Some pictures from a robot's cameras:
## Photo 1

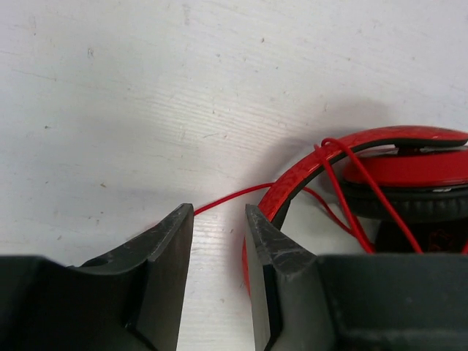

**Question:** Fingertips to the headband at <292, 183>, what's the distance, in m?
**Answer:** 0.056 meters away.

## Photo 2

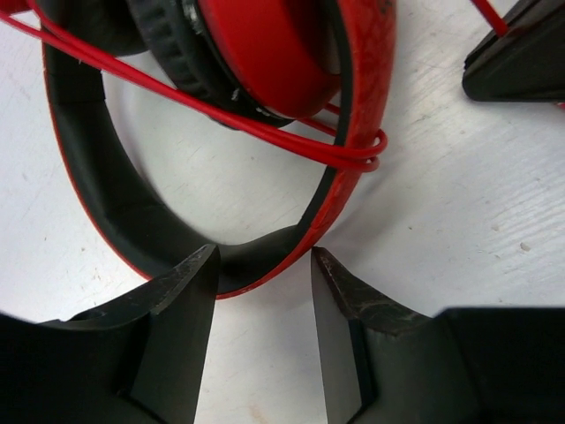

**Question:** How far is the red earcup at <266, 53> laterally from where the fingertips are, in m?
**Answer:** 0.003 meters to the right, more or less.

